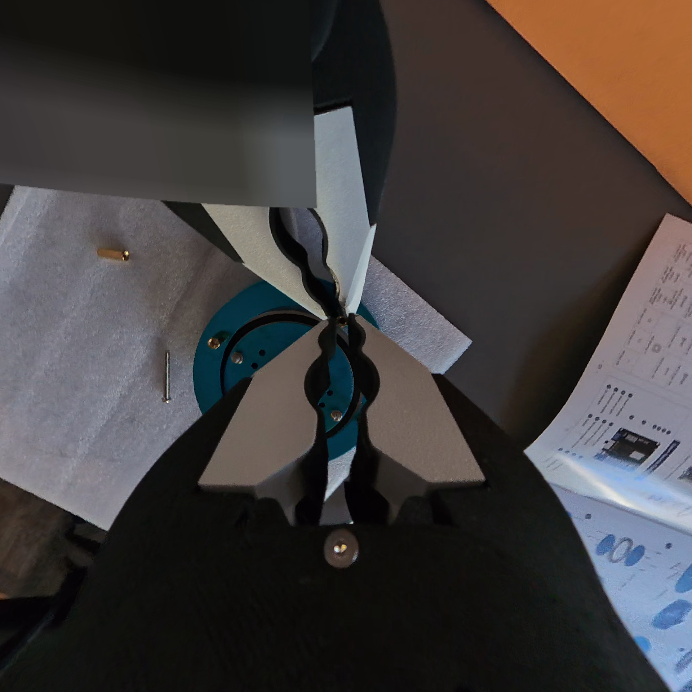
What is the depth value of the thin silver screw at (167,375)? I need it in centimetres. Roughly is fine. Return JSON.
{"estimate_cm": 20}
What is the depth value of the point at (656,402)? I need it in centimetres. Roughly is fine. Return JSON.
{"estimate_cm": 20}
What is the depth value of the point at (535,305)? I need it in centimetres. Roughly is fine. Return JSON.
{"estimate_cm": 20}
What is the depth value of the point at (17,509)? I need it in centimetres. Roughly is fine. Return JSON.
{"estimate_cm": 110}
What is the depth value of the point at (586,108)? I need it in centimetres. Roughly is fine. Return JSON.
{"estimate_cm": 17}
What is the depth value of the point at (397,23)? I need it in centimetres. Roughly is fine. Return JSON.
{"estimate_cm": 15}
